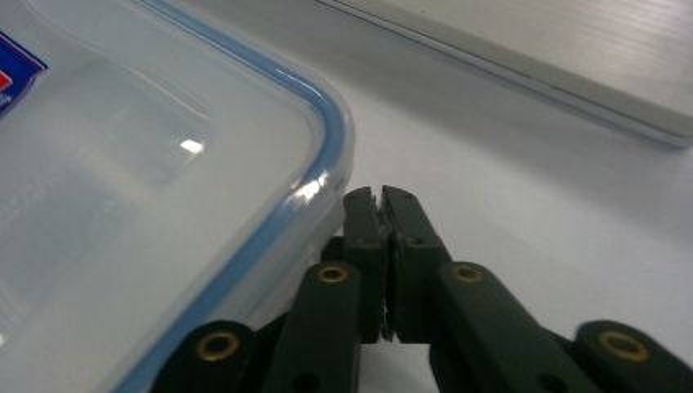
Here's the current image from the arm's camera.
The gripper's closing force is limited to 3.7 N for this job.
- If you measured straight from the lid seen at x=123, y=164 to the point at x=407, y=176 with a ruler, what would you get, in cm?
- approximately 13.1 cm
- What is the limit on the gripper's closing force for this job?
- The closing force is limited to 3.7 N.
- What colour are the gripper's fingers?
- Black
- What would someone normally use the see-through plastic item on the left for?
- Storing or covering food
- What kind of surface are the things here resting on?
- A plain white flat surface
